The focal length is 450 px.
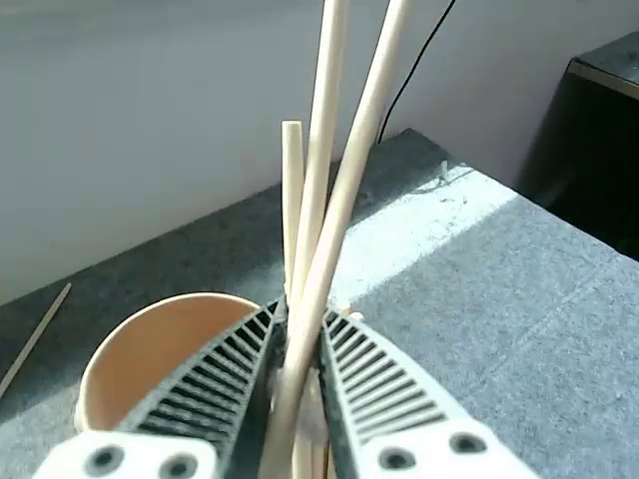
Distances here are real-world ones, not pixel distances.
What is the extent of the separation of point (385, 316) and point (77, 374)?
256 millimetres

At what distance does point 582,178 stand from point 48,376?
4.388ft

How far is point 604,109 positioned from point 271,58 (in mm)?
995

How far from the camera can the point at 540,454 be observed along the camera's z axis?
1.096ft

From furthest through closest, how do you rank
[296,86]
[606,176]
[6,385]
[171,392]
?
[606,176]
[296,86]
[6,385]
[171,392]

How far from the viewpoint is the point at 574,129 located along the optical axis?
1192 mm

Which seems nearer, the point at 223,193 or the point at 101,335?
the point at 101,335

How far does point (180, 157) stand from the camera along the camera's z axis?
0.419 meters

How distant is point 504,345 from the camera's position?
1.314ft

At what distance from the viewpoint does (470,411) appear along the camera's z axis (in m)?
0.354

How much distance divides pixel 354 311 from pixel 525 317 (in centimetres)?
16.2

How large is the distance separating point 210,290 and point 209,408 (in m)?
0.336

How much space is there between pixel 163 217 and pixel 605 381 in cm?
42.7

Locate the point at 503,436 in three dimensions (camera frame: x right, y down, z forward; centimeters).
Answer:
(13.9, 14.9, 34.1)

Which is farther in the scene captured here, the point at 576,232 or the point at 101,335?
the point at 576,232

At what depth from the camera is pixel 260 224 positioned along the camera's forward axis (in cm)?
48.6

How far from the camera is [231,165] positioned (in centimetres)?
46.9

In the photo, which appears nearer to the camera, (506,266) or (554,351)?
(554,351)

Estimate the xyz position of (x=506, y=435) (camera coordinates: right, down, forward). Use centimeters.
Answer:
(14.1, 14.8, 34.2)

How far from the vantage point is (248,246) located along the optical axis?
46.0cm

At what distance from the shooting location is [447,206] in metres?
0.536

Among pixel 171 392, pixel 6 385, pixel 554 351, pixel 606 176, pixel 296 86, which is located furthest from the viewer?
pixel 606 176

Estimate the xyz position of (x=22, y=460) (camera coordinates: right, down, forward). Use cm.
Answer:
(-19.8, 14.7, 29.8)
